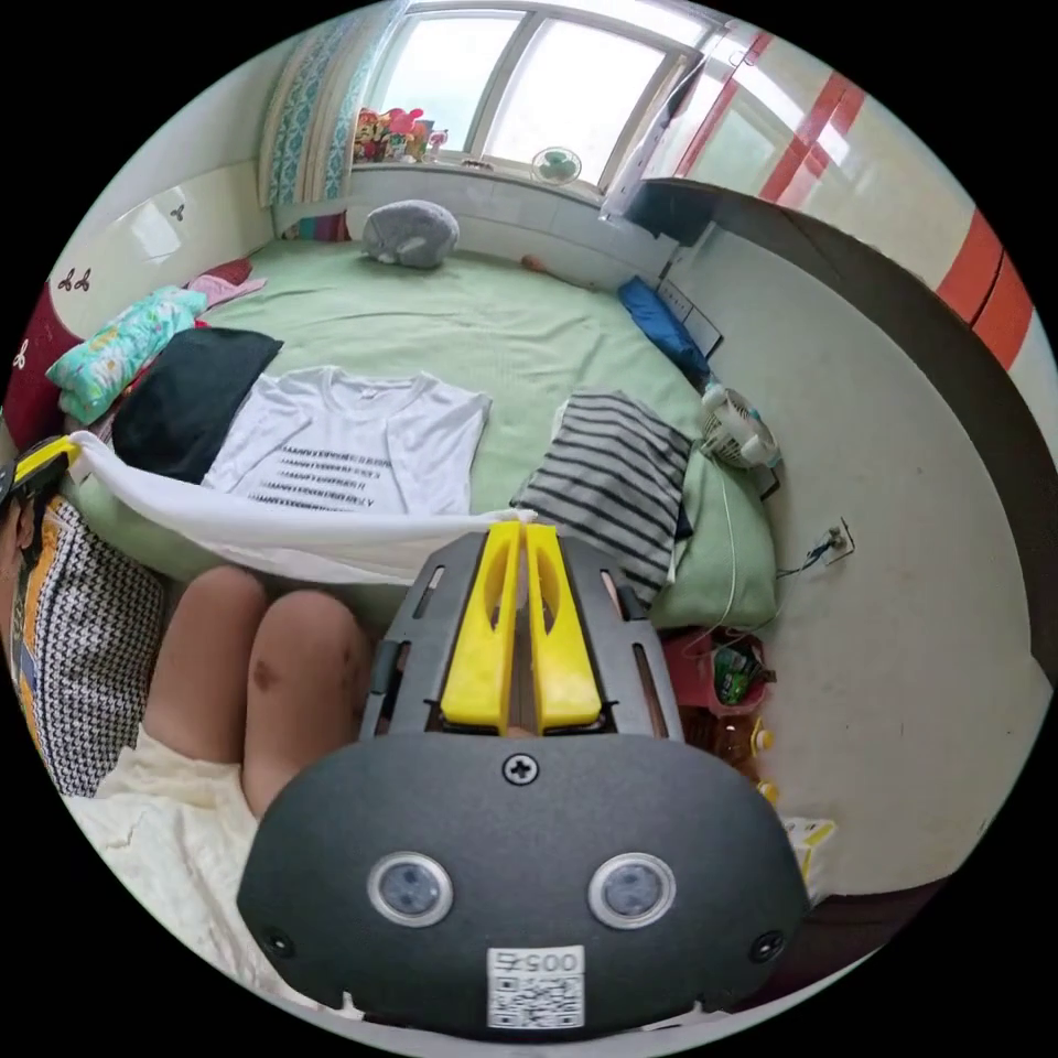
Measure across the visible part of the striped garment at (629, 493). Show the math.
Actual span ≈ 29.2 cm
Edge pixels: (553, 436), (676, 528)
Span in pixels = √((676 - 553)² + (528 - 436)²) = 154 px
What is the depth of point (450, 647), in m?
0.072
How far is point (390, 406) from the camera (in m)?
0.559
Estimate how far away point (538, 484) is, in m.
0.507
